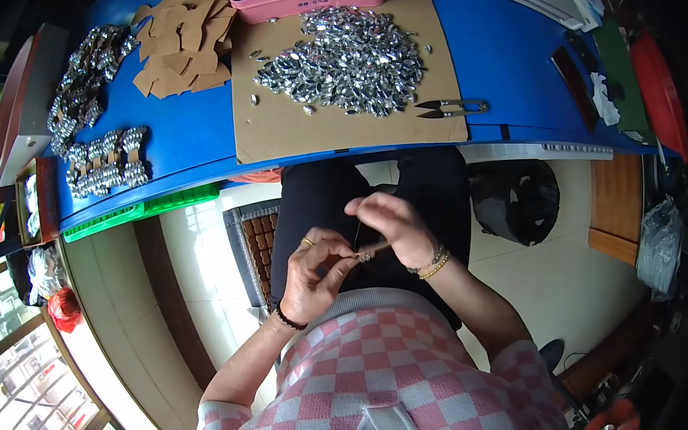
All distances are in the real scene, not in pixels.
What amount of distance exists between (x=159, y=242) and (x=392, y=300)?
3.607 ft

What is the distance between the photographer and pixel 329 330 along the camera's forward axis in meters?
0.30

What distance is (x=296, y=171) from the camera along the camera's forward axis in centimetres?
43.8

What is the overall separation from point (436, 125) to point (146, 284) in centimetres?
135.9

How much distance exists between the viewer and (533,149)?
1.406 feet

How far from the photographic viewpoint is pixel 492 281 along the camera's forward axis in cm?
145.5

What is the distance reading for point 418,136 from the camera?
284 millimetres

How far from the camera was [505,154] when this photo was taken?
0.53 meters

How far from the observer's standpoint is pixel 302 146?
279 mm

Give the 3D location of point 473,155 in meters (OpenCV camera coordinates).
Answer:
(0.414, -0.194, 0.710)

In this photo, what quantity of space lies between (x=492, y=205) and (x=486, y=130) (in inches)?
20.80

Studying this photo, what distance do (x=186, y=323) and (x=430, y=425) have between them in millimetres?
1285

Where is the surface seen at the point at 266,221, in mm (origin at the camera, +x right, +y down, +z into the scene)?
(-147, 11, 461)

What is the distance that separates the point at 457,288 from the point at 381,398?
0.551ft

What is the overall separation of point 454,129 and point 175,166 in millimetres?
371

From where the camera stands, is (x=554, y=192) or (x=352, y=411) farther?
(x=554, y=192)

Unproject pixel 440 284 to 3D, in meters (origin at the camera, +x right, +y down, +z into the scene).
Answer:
(0.122, 0.085, 0.290)

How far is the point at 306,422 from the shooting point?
147 mm

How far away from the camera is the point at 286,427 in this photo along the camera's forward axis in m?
0.14
